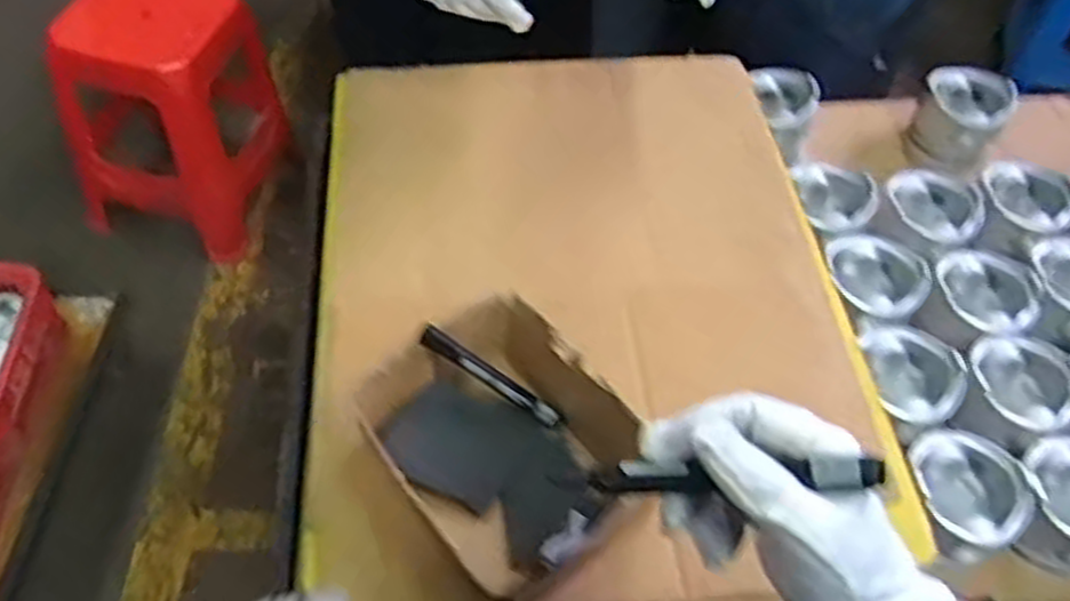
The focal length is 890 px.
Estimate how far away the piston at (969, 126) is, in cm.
112.4
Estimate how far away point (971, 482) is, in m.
0.76
